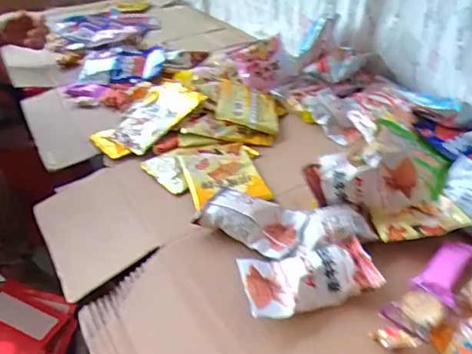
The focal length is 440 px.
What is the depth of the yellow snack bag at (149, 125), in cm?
78.0
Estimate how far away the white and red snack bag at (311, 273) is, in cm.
47.3
